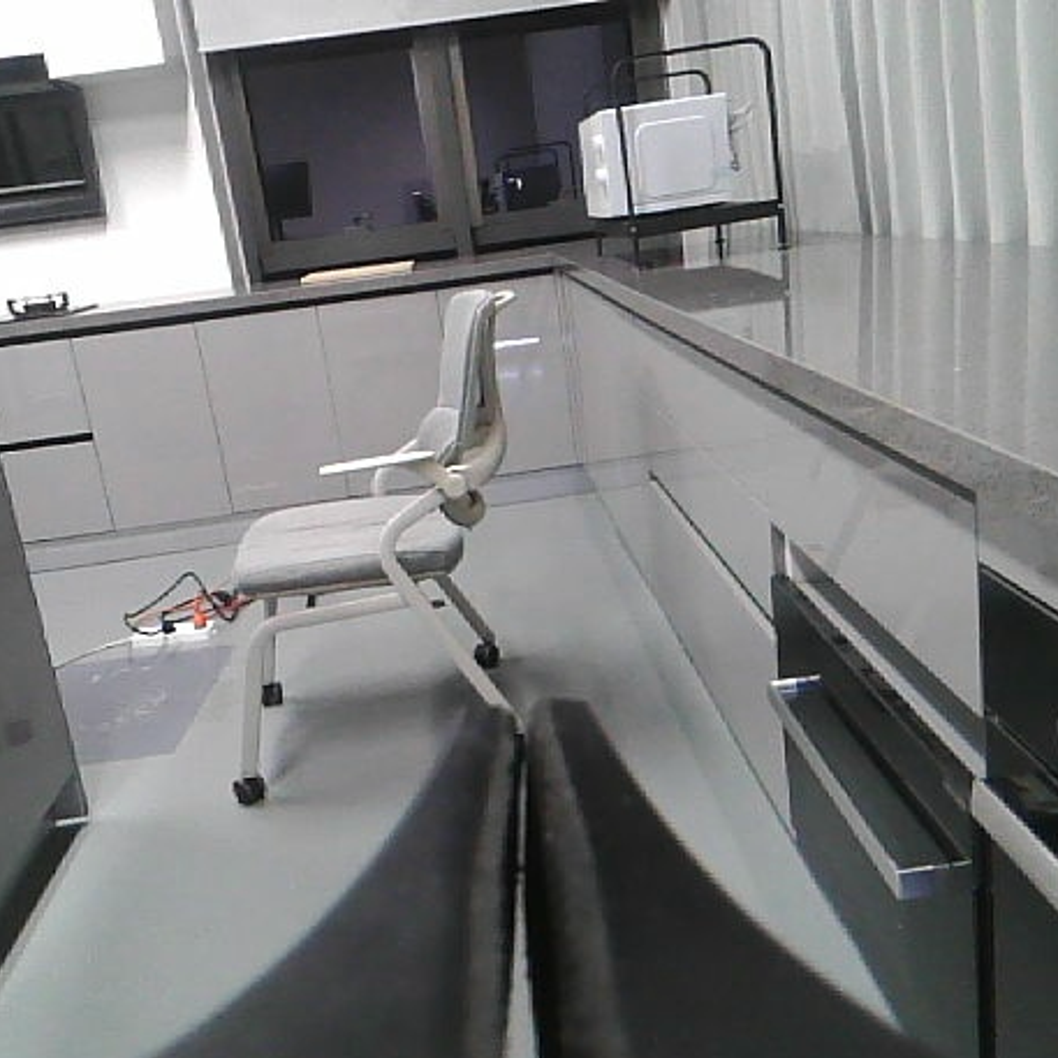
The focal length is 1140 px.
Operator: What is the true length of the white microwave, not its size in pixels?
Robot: Around 0.38 m, longest side.
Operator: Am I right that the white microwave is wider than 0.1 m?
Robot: yes
